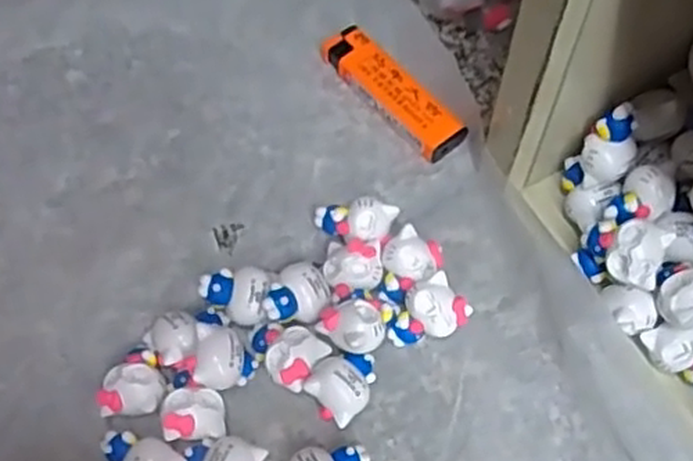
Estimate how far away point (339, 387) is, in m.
0.322
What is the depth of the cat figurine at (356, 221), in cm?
35.5
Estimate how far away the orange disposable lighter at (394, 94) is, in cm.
38.4
